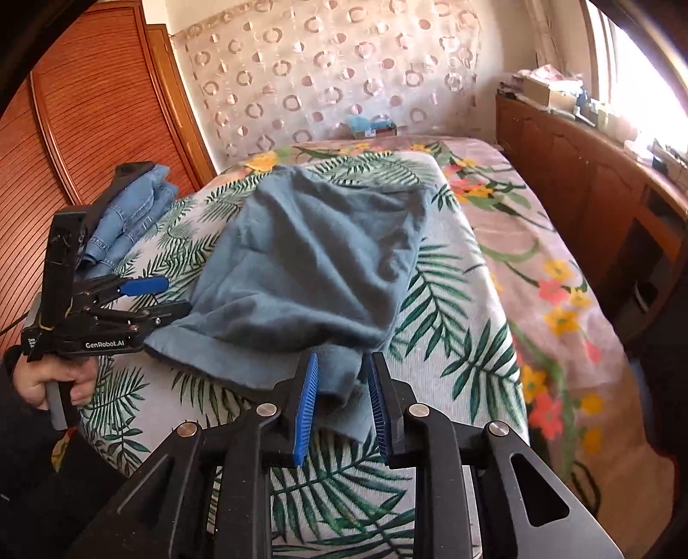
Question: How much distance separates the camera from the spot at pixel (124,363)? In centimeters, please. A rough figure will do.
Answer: 20 centimeters

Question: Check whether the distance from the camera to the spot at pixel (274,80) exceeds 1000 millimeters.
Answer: yes

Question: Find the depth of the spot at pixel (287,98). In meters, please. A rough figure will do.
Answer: 1.64 meters

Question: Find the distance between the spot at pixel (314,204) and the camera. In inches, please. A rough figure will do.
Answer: 11 inches

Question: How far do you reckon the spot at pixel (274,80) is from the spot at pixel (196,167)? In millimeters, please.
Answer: 994 millimeters

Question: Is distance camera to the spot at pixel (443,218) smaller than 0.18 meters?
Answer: no

